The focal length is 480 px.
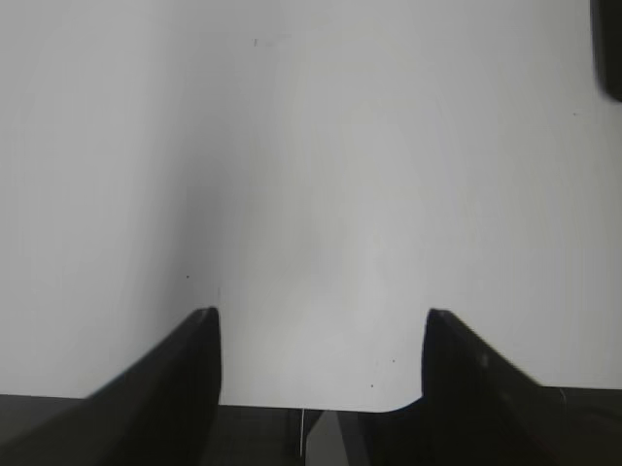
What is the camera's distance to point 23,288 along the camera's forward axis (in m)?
0.27

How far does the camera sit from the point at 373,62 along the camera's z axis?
292 millimetres

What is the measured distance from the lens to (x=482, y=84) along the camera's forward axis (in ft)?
0.97

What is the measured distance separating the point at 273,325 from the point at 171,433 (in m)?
0.19

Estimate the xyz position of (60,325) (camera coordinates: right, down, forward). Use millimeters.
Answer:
(-138, 60, 266)

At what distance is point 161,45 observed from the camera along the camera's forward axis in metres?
0.28

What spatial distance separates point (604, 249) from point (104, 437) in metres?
0.31

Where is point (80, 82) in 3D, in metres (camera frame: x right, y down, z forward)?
(-0.132, -0.077, 0.275)

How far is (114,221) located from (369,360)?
168 mm

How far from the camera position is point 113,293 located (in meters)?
0.27

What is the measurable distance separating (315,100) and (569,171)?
16.3 cm

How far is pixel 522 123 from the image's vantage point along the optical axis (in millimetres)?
298

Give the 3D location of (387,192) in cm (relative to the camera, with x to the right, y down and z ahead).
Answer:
(4.6, -1.5, 28.8)

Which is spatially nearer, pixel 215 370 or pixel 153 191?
pixel 215 370

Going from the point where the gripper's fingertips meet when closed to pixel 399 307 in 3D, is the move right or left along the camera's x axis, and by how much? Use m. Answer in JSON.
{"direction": "right", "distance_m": 0.051}

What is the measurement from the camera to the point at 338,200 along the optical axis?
285 millimetres

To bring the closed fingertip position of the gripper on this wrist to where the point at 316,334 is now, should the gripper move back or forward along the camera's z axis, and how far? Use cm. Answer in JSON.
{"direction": "forward", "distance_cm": 15.9}

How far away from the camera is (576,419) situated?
73 millimetres

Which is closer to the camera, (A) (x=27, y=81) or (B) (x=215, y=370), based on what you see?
(B) (x=215, y=370)

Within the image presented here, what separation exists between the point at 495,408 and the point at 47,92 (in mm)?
284

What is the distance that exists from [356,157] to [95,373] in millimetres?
193

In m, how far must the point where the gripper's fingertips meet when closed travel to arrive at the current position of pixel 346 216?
0.17

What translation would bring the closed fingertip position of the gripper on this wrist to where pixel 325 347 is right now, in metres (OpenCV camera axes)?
(0.006, 0.044, 0.159)

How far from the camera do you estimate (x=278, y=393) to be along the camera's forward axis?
0.904 feet
